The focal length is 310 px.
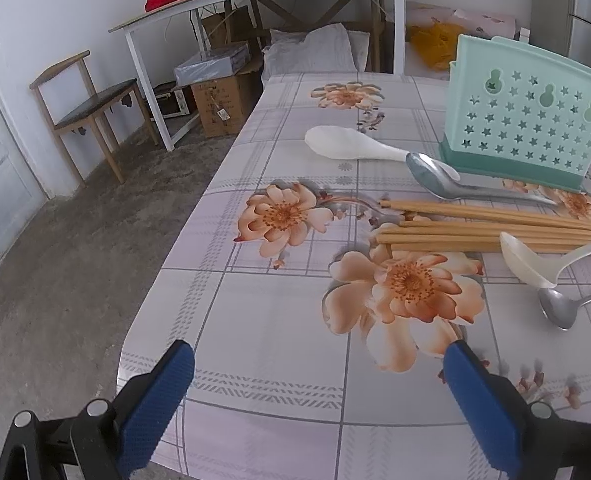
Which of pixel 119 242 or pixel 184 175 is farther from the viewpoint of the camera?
pixel 184 175

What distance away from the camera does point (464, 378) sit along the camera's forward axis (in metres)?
0.08

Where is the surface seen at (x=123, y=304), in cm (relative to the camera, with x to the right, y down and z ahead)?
(-57.1, 20.2, 88.8)

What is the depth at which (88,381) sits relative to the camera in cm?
71.4

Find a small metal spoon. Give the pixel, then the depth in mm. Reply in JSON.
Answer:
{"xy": [560, 307], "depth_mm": 170}

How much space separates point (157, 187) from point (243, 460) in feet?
4.44

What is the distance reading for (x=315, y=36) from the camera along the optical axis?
1.33 m

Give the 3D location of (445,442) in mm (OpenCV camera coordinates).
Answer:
(86, 118, 136)

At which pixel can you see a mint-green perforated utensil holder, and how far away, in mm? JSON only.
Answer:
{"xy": [522, 123], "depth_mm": 238}

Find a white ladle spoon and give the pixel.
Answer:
[528, 262]

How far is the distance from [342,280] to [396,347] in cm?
6.7

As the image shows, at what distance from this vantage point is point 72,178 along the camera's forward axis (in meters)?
1.45

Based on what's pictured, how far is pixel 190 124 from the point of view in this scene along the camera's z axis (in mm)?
1644

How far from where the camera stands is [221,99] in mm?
1373

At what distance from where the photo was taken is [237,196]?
0.32m

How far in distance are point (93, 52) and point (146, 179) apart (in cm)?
103.2

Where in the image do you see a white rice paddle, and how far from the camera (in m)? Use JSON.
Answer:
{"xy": [350, 146], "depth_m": 0.347}

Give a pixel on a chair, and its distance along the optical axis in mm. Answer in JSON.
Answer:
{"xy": [84, 104], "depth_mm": 1247}

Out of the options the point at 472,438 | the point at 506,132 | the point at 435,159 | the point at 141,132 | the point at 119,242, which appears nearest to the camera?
the point at 472,438

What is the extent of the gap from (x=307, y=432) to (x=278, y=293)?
0.340 feet

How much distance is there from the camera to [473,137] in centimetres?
27.2

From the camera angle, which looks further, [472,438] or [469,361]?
[472,438]
